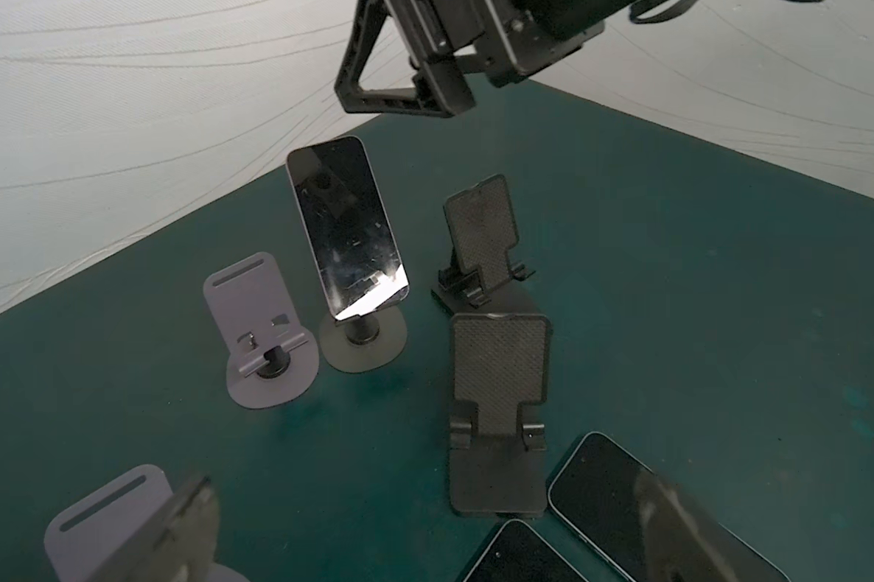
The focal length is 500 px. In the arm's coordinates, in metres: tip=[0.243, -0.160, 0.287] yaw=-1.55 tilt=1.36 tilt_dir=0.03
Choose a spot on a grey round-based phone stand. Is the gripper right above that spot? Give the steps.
Grey round-based phone stand: pixel (362, 343)
Spot straight below the gripper: below the picture
Gap right in the picture ≈ -0.065 m
Gap up in the picture ≈ 0.256 m
Picture right, in the arm's axes = (cos(yaw), sin(yaw)) = (cos(-1.55), sin(-1.55)) = (0.021, -1.000)
Picture up, in the arm's axes = (-sin(yaw), cos(yaw)) = (1.000, 0.021)
Move = gap right × picture right + gap up × picture up = -0.065 × (0.021, -1.000) + 0.256 × (1.000, 0.021) = (0.255, 0.070) m
Goal = tip + move = (0.243, -0.160) + (0.255, 0.070) = (0.498, -0.090) m
Length of the move = √(0.255² + 0.070²) = 0.264 m
Lined up (within 0.02 m)? 0.264 ≥ 0.02, so no
